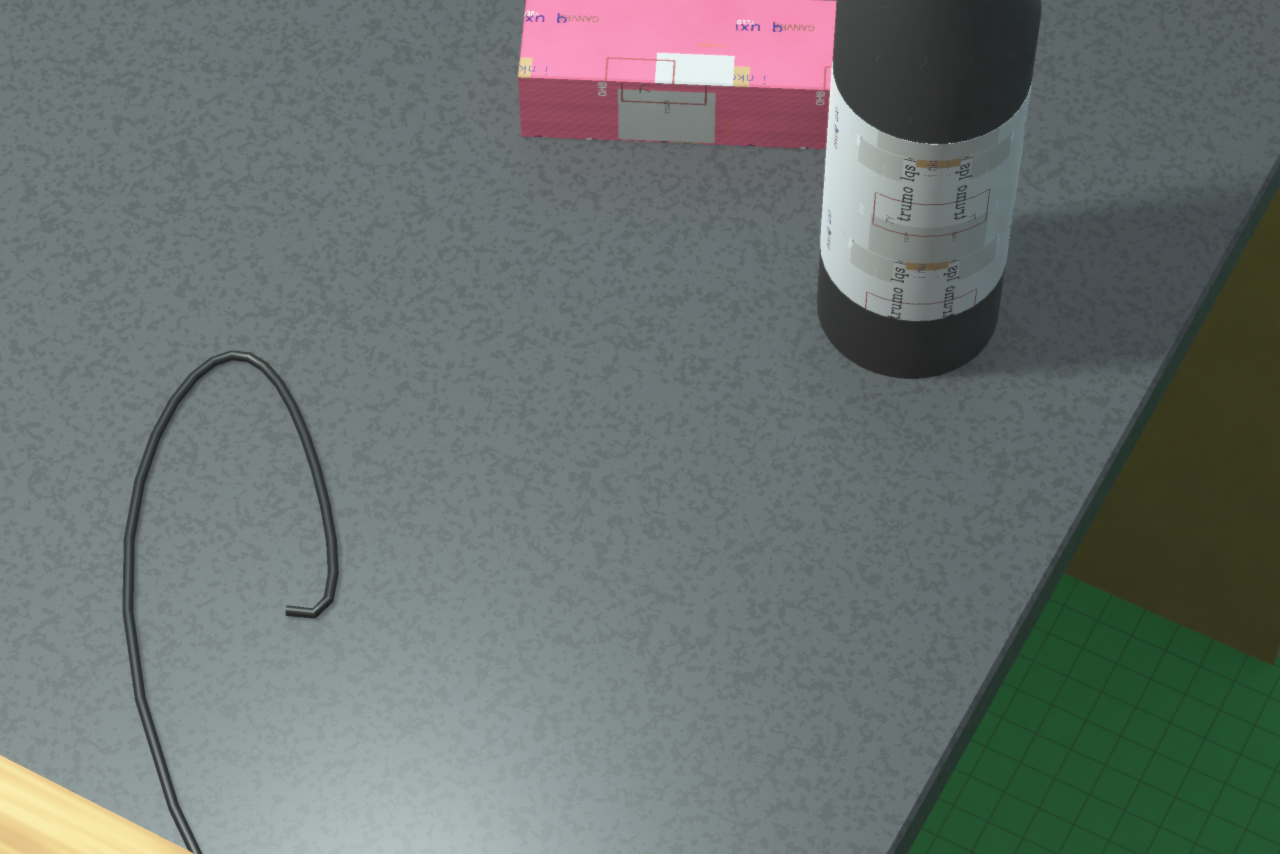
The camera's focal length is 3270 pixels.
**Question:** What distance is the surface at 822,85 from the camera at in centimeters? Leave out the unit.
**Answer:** 138

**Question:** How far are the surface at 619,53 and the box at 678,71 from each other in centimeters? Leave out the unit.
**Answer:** 3

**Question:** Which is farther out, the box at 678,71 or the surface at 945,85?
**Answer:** box at 678,71

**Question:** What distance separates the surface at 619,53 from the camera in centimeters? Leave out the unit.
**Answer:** 139

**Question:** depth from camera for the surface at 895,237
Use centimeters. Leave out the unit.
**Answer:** 127

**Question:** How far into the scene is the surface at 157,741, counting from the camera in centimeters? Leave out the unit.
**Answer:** 124

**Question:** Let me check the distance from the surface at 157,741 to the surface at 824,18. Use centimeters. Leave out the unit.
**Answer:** 43

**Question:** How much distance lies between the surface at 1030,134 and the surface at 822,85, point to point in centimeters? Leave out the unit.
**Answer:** 10

